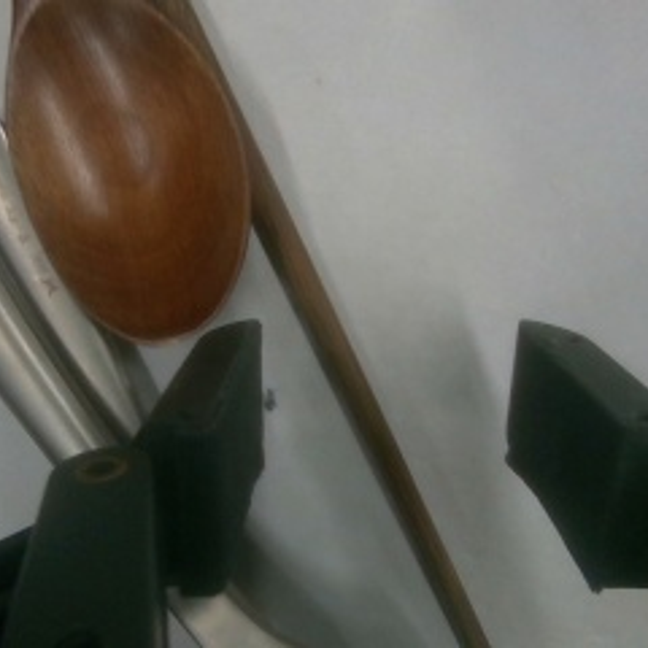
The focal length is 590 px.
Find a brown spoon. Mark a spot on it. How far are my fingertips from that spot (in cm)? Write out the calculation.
Where the fingertips would meet: at (380, 359), depth ~ 11.2 cm
Brown spoon: at (125, 144), depth ~ 9.2 cm
Ahead = object depth - fingertip depth = 9.2 - 11.2 = -2.0 cm
Right of the fingertips ~ -4.1 cm
Down from the fingertips ~ -3.5 cm
Total distance = sqrt(ahead**2 + right**2 + down**2) = sqrt((-2.0)**2 + (-4.1)**2 + (-3.5)**2) = 5.7 cm
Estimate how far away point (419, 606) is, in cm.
12.4
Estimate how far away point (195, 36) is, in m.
0.114
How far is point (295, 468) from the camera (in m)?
0.121
